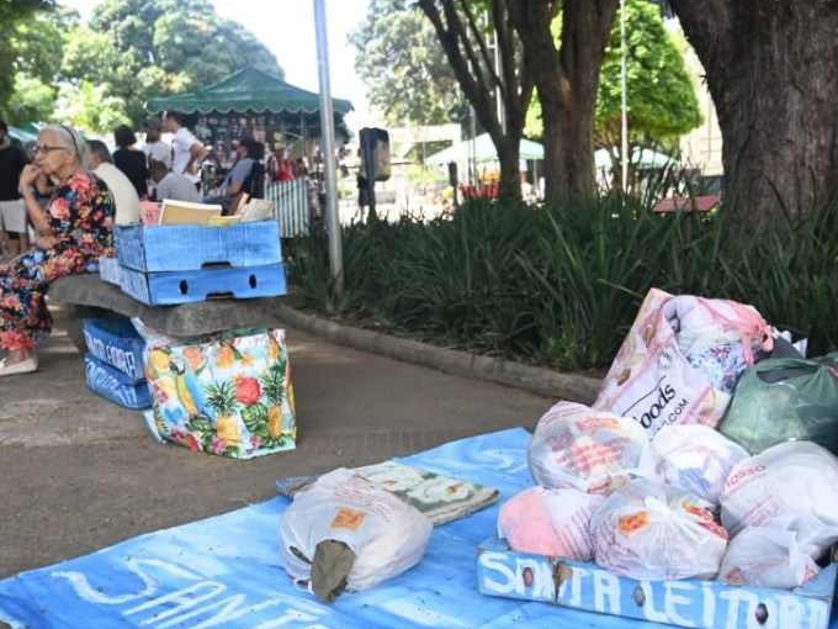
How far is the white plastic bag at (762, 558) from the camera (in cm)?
308.2
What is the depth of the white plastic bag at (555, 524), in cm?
341.2
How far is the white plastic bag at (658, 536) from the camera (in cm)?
315.8
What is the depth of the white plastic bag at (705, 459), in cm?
360.7
